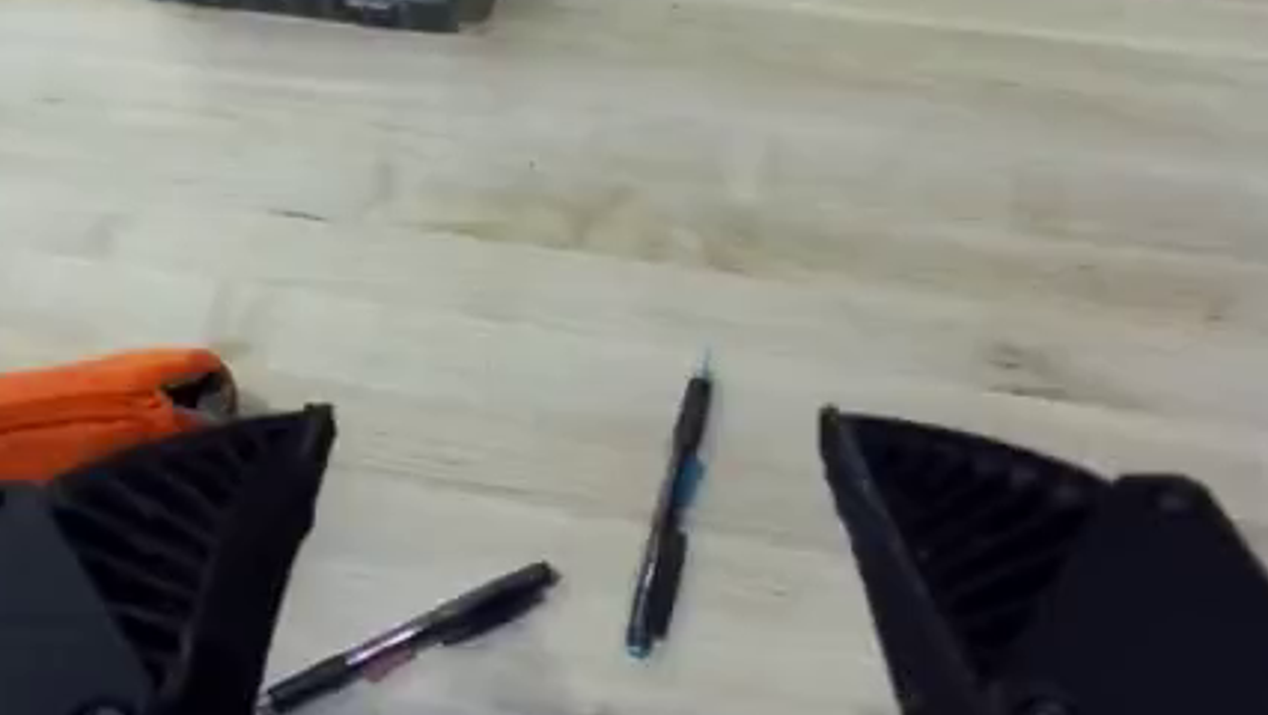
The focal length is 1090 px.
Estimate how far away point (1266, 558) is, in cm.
46.3
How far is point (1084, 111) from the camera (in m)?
0.585
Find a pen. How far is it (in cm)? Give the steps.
Location: (662, 561)
Endpoints: (639, 657), (710, 371)
Apparent size = sqrt((710 - 639)^2 + (657 - 371)^2) = 295 px
Actual size ≈ 13.5 cm
Distance = focal length * actual size / apparent size = 1090 * 13.5 / 295 = 49.9 cm
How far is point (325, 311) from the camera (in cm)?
54.7
